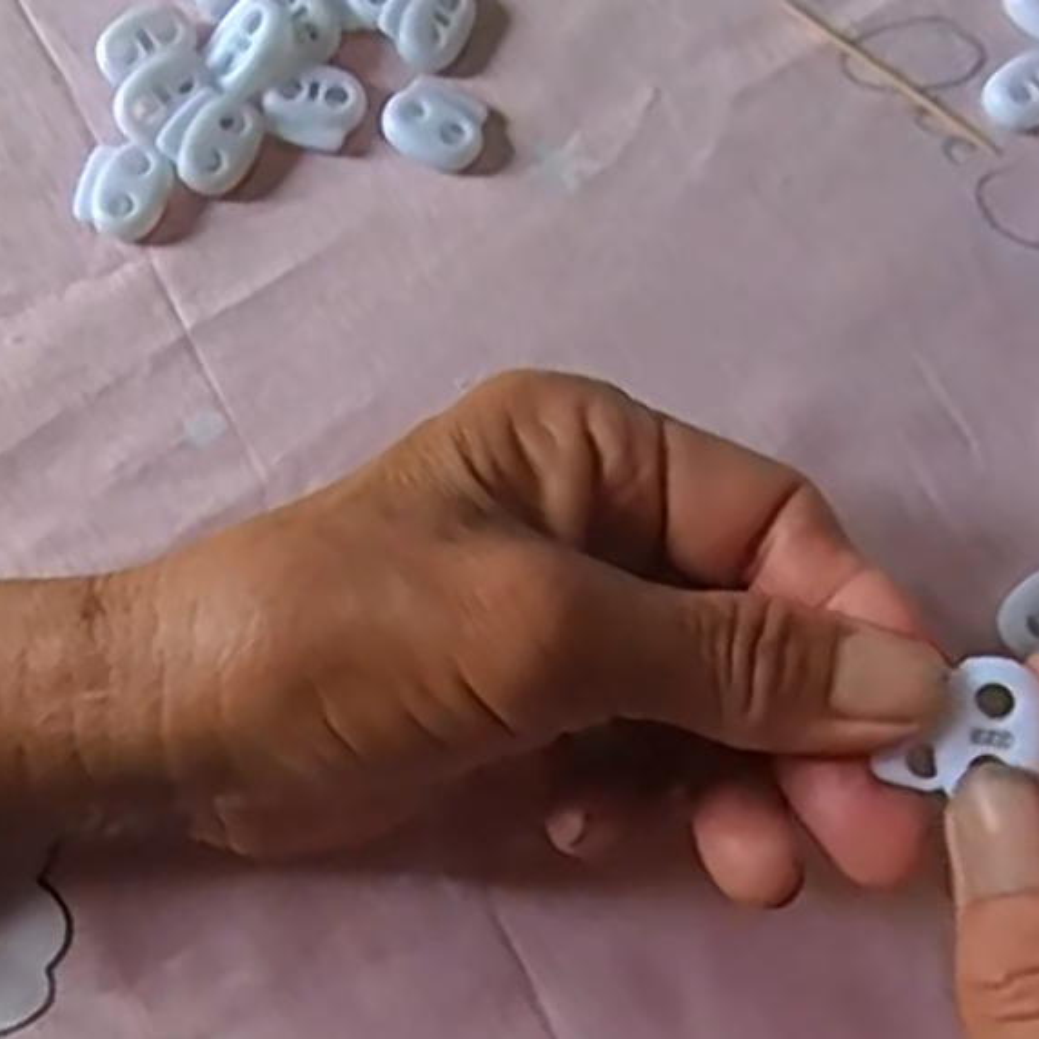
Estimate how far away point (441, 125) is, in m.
0.291
